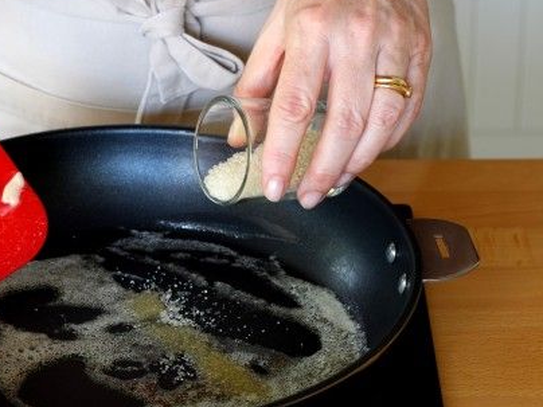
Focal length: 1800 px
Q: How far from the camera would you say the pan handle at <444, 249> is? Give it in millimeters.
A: 994 millimeters.
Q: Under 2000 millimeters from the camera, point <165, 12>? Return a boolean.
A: True
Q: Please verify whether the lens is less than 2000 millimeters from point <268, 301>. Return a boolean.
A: True
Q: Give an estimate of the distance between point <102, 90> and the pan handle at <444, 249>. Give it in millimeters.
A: 301 millimeters.
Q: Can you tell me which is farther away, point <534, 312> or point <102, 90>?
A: Point <102, 90>.
